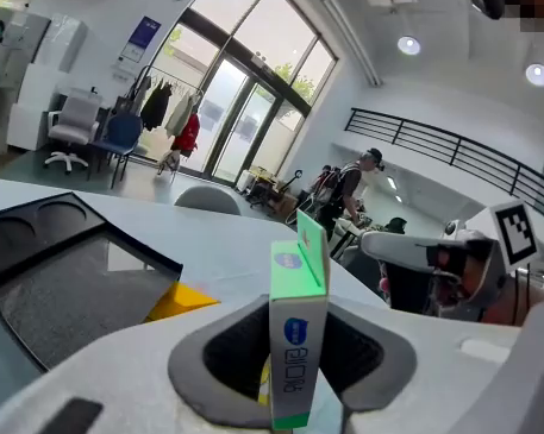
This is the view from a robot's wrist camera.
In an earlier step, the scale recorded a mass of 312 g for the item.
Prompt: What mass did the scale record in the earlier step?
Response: The scale recorded a mass of 312 g.

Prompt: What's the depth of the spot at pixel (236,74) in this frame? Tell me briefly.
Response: Somewhere near 289 cm.

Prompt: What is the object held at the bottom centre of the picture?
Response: It is a slender white and green box with its top flap raised.

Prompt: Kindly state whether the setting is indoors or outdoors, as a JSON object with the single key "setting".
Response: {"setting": "indoors"}

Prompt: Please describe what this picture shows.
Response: A gripper holds a slender white and green box above a pale table in a bright, high-ceilinged room, with chairs, a rack of clothes, a person in a cap and robotic equipment in the background.

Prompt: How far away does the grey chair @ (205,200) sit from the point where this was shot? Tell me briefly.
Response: It's 68 cm away.

